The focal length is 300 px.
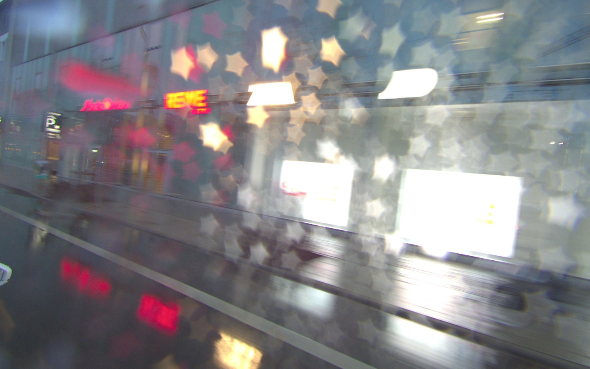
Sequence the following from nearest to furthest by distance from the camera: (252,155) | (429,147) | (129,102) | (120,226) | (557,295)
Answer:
1. (557,295)
2. (120,226)
3. (429,147)
4. (252,155)
5. (129,102)

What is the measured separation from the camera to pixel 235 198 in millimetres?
18509

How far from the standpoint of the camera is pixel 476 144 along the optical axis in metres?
9.03

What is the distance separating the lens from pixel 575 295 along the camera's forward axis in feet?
14.8

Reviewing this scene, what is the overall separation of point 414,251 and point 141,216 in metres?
8.43

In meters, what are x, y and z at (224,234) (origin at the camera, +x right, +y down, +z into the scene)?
(-1.97, 1.09, 8.33)

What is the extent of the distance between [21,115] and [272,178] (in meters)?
28.1

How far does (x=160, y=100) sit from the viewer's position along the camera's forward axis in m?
15.8

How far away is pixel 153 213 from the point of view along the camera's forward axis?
34.2 ft

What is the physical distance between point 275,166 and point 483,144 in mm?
7778

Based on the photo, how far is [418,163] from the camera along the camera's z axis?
8.83 meters

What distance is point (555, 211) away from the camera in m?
7.16

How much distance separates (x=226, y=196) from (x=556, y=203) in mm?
14926

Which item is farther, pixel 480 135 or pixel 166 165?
pixel 166 165

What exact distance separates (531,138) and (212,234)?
8324 millimetres

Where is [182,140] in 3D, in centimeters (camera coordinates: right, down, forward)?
(-550, -245, 1472)

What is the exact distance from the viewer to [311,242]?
6583mm

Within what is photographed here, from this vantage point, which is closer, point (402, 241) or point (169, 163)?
point (402, 241)

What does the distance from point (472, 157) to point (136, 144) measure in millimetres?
16344

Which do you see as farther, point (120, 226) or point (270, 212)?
point (270, 212)

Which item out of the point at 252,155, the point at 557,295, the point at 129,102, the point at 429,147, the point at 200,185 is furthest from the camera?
the point at 129,102

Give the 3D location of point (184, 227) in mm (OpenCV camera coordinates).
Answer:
(-3236, 961, 8780)

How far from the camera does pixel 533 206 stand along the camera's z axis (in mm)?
7350
